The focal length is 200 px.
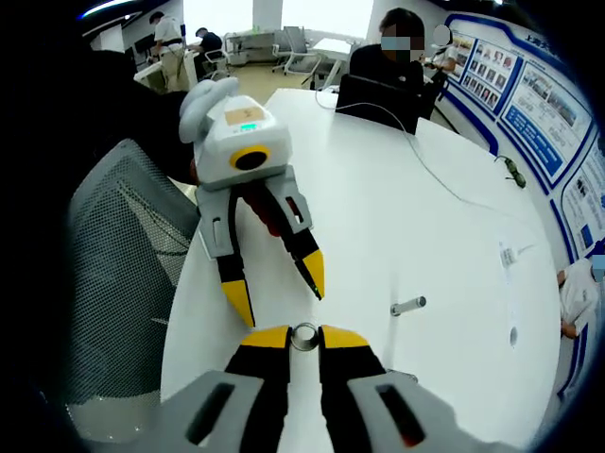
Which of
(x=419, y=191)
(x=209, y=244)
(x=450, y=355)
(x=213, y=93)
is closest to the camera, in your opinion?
(x=213, y=93)

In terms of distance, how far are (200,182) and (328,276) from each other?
17.3cm

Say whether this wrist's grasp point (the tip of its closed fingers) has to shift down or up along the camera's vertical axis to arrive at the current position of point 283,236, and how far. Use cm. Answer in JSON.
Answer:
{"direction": "up", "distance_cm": 5.9}

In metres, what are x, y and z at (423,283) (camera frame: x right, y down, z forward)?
(0.163, 0.070, 0.238)

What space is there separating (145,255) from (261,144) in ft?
0.67

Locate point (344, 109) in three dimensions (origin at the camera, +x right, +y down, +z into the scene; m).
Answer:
(0.099, -0.320, 0.433)

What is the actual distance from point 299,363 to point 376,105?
0.55m

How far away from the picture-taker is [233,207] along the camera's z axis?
17.5cm

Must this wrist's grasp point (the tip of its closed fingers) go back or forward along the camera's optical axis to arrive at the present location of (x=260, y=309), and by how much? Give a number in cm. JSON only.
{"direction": "forward", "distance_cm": 8.4}

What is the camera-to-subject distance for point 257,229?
10.19 inches

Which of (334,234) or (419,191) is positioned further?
(419,191)

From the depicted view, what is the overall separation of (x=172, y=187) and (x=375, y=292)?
0.973ft

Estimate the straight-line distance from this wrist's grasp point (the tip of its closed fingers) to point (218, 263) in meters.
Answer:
0.09

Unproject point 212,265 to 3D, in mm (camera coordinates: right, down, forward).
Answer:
(-118, 40, 229)

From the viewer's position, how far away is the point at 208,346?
0.590 ft

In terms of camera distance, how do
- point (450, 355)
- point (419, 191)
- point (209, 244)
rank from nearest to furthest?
point (209, 244) → point (450, 355) → point (419, 191)

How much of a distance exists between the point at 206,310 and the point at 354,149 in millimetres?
374

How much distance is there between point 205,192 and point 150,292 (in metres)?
0.17

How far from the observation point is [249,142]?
0.11 meters

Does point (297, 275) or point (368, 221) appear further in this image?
point (368, 221)

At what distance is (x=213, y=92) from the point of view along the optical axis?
0.320ft

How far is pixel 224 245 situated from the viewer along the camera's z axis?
156 mm

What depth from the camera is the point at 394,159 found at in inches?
14.36

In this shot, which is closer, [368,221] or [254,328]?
[254,328]

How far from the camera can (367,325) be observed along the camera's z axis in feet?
0.68

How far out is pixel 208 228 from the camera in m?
0.15

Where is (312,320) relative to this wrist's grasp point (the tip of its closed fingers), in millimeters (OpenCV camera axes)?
(3, 36, 83)
